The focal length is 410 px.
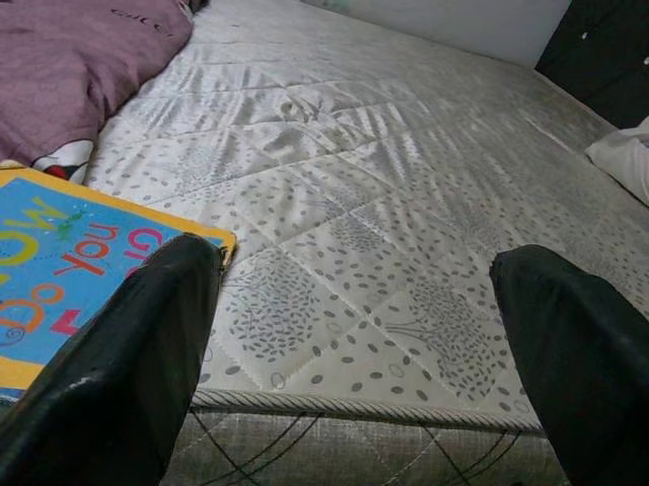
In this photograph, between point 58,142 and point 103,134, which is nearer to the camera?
point 58,142

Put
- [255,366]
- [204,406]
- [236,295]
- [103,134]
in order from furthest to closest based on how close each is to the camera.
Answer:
[103,134], [236,295], [255,366], [204,406]

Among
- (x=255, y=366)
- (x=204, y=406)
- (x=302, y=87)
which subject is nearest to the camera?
(x=204, y=406)

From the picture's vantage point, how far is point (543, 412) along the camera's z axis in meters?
0.08

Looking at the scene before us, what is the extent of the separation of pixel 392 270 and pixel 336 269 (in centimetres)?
5.6

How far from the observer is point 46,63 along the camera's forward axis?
1.399 feet

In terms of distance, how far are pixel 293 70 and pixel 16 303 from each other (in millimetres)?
614

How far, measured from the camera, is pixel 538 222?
540 mm

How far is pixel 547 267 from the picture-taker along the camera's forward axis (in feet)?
0.27

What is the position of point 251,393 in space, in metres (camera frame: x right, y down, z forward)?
(-0.045, 0.094, 0.251)

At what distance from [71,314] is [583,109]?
1.37 m

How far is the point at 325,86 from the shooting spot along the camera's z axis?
0.72 metres

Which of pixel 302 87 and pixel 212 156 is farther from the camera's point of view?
pixel 302 87

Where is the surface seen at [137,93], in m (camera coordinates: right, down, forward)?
(-0.234, -0.181, 0.508)

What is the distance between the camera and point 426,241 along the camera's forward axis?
42.9cm

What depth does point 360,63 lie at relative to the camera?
0.91m

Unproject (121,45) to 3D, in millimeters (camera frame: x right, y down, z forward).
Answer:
(-275, -262, 550)

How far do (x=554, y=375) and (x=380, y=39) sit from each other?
1.24 meters

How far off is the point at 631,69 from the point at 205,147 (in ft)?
3.95

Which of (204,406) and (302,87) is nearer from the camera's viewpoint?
(204,406)

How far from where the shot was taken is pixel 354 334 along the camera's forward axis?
30.7cm

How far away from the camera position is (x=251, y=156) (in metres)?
0.47

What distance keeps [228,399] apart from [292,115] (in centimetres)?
43.4
